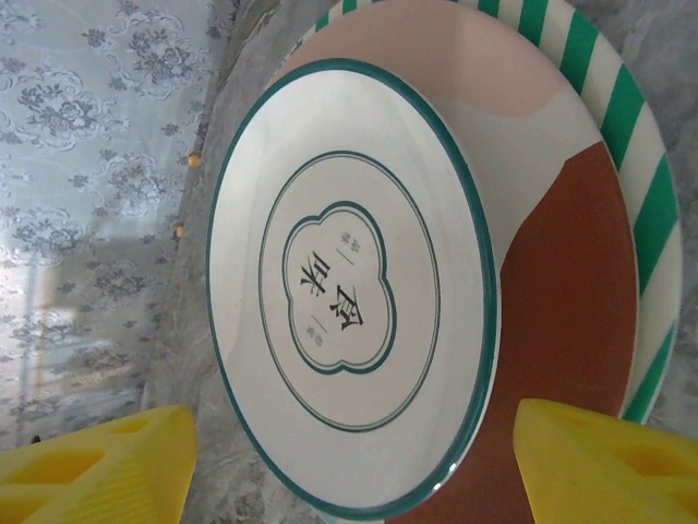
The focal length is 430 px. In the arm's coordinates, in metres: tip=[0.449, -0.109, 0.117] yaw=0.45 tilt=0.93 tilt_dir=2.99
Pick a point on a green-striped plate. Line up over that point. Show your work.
Green-striped plate: pixel (646, 164)
Where the gripper would land: (487, 379)
Error right in the picture ≈ 0.039 m
Error up in the picture ≈ 0.062 m
Picture right, in the arm's axes = (cos(yaw), sin(yaw)) = (cos(0.45), sin(0.45)) = (0.900, 0.435)
Picture up, in the arm's axes = (-sin(yaw), cos(yaw)) = (-0.435, 0.900)
Move = error right × picture right + error up × picture up = 0.039 × (0.900, 0.435) + 0.062 × (-0.435, 0.900) = (0.008, 0.073) m
Goal = tip + move = (0.449, -0.109) + (0.008, 0.073) = (0.457, -0.036) m
Length of the move = √(0.008² + 0.073²) = 0.073 m
Lined up before the move (within 0.02 m)? 0.073 ≥ 0.02, so no
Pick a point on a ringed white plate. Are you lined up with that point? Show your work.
Ringed white plate: pixel (350, 283)
Where the gripper would land: (487, 379)
Error right in the picture ≈ -0.077 m
Error up in the picture ≈ 0.028 m
Picture right, in the arm's axes = (cos(yaw), sin(yaw)) = (cos(0.45), sin(0.45)) = (0.900, 0.435)
Picture up, in the arm's axes = (-sin(yaw), cos(yaw)) = (-0.435, 0.900)
Move = error right × picture right + error up × picture up = -0.077 × (0.900, 0.435) + 0.028 × (-0.435, 0.900) = (-0.081, -0.008) m
Goal = tip + move = (0.449, -0.109) + (-0.081, -0.008) = (0.368, -0.117) m
Length of the move = √((-0.081)² + (-0.008)²) = 0.081 m
Lined up (within 0.02 m)? 0.081 ≥ 0.02, so no
